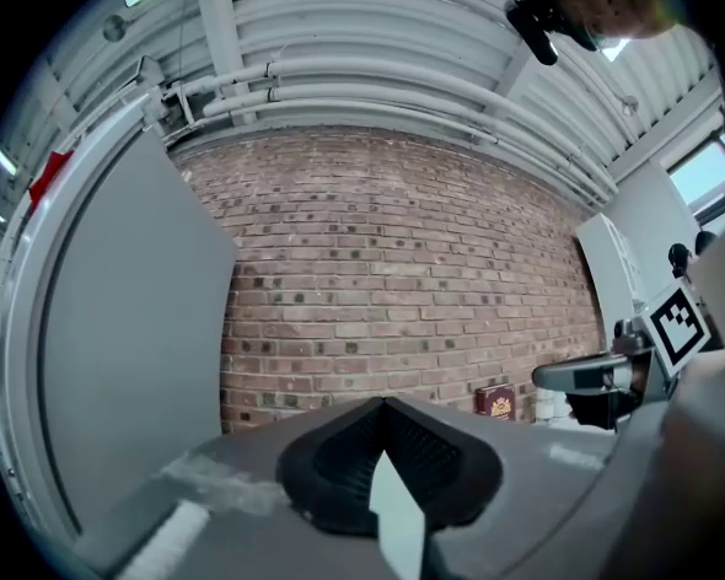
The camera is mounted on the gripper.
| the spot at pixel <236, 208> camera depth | 76 centimeters |
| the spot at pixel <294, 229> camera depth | 73 centimeters |
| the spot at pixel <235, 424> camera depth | 48 centimeters |
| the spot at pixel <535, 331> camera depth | 65 centimeters |
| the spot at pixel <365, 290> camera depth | 67 centimeters |
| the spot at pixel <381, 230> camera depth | 76 centimeters |
